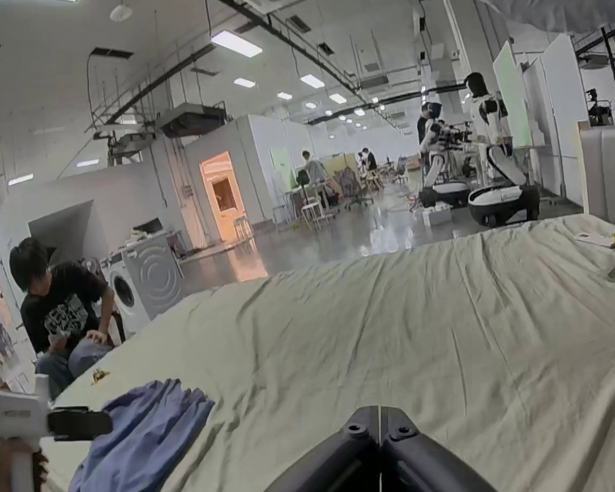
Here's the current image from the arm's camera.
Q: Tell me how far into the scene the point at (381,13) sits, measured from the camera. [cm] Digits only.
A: 615
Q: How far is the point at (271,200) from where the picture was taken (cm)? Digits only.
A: 753
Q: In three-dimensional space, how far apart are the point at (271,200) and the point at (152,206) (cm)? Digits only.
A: 338
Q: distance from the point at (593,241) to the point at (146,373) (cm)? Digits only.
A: 139
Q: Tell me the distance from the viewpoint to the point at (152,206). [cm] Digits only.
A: 774
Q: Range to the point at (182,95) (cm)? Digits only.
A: 694
